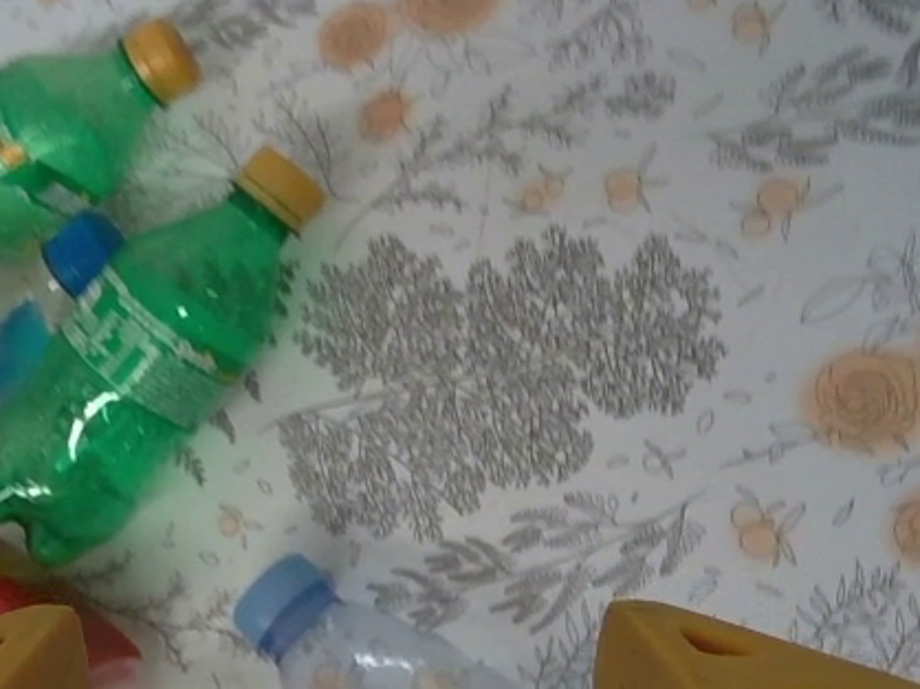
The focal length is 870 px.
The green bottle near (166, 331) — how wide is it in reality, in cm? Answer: 5.6 cm
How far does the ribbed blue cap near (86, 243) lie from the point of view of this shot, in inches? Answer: 12.4 in
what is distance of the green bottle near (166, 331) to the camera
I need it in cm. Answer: 27.6 cm
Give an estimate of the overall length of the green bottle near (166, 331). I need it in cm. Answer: 15.3 cm
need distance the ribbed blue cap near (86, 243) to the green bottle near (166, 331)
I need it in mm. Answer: 62 mm
